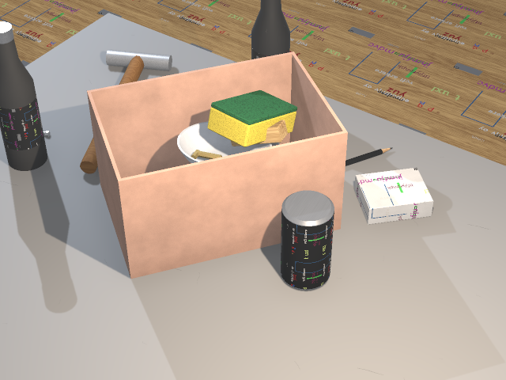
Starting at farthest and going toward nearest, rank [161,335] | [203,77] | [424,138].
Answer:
[424,138] → [203,77] → [161,335]

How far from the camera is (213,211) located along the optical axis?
123.6 centimetres

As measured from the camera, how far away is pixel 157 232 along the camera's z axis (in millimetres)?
1228

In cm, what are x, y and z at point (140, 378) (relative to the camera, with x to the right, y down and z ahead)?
(-13.5, 22.5, 114.2)

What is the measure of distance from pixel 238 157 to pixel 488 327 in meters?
0.380

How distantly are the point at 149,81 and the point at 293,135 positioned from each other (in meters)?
0.250

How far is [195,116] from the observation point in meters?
1.379

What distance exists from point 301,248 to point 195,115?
0.965 feet

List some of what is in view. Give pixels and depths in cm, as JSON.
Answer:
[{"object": "can", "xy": [307, 239], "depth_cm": 118.3}, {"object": "hex key", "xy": [205, 155], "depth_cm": 129.3}]

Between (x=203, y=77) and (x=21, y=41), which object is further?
(x=21, y=41)

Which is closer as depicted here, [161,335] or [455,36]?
[161,335]

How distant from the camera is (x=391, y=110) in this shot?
2.782 meters

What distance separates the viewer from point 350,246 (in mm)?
1309

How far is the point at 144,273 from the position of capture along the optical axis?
126.7 cm

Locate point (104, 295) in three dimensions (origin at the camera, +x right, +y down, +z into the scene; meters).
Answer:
(-0.193, 0.138, 1.243)

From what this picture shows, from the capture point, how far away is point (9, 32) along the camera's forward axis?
130.1 centimetres

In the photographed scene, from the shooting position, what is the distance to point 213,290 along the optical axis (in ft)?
4.096

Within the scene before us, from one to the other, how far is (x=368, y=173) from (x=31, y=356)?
0.537 m
